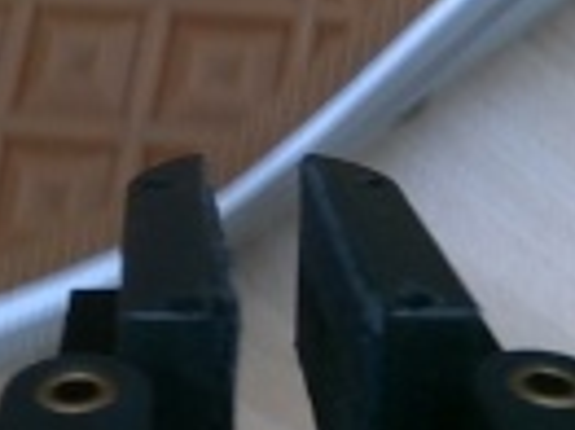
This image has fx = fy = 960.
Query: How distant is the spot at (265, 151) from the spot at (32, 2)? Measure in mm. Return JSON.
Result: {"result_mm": 49}
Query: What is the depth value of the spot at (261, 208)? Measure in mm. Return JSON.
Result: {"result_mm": 155}
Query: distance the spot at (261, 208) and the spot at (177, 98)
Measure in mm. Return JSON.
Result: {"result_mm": 22}
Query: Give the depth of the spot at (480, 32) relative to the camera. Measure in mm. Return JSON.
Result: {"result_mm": 164}
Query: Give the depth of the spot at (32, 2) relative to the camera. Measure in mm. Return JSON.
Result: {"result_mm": 158}
